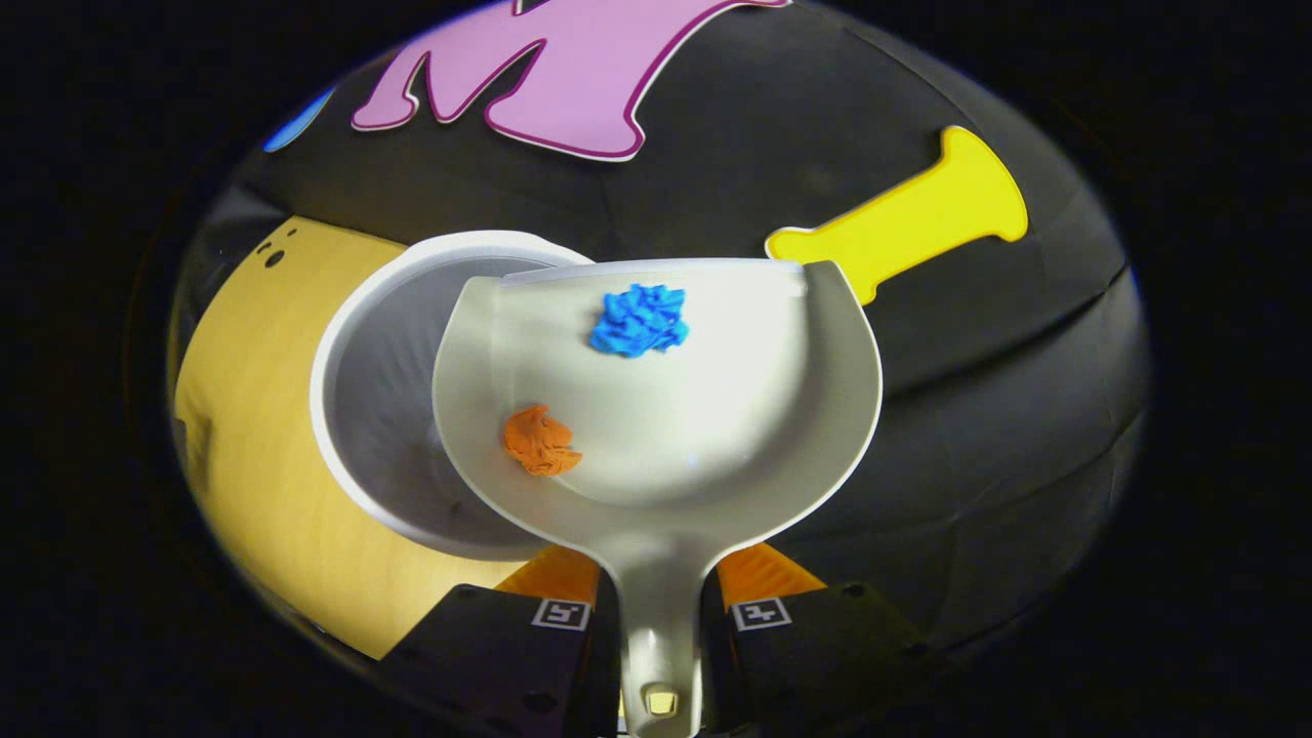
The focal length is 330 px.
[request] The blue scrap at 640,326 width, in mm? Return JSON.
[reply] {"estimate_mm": 43}
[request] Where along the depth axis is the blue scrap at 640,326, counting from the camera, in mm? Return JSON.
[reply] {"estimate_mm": 164}
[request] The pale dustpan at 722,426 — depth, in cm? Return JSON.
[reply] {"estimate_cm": 15.4}
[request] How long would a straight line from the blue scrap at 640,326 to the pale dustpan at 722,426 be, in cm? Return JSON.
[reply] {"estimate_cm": 7.0}
